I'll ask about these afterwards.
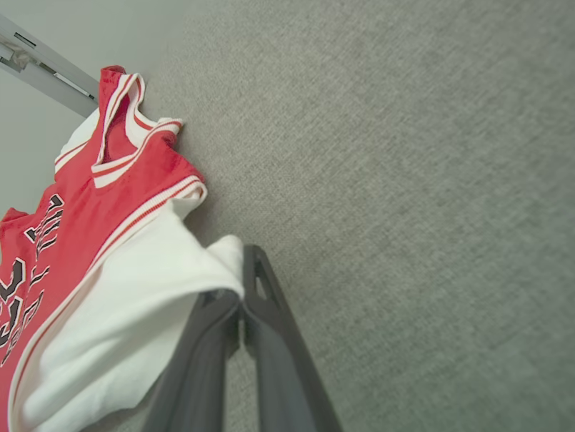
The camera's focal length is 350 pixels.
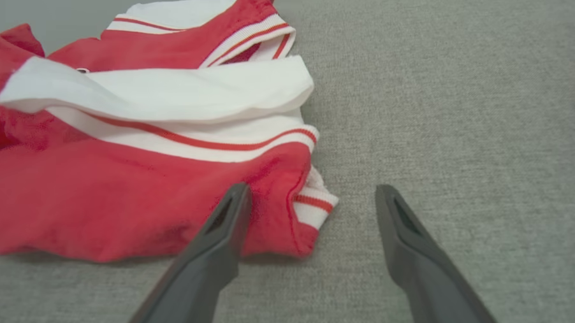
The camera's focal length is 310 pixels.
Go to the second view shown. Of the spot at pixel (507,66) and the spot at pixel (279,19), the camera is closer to the spot at pixel (507,66).
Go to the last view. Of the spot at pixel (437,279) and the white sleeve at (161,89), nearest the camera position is the spot at pixel (437,279).
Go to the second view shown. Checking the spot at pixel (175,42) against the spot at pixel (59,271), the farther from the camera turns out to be the spot at pixel (175,42).
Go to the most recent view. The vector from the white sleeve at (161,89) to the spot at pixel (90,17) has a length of 63 centimetres.
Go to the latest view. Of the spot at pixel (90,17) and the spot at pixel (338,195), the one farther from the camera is the spot at pixel (90,17).
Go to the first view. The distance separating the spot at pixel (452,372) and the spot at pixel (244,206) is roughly 9 centimetres.
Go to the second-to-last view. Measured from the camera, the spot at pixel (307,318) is 12 centimetres away.
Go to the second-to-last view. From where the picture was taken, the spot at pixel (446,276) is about 10 centimetres away.
